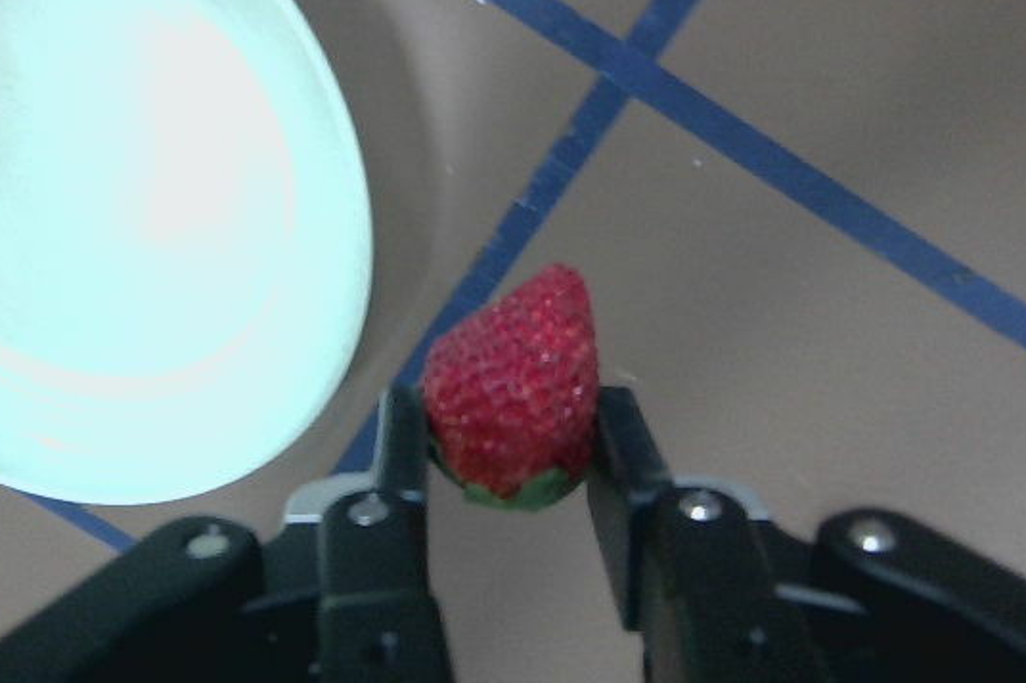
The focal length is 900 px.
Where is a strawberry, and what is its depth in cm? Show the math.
Position in the image: (510, 377)
Edge pixels: (511, 293), (511, 506)
Size in pixels = 506 - 293 = 213 px
Physical size ~ 3.3 cm
Depth = focal length * physical size / size in pixels = 900 * 3.3 / 213 = 13.9 cm
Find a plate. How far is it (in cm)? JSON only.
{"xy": [96, 213], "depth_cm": 26.0}
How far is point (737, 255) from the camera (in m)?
0.238
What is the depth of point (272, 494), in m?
0.298
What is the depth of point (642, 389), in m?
0.258
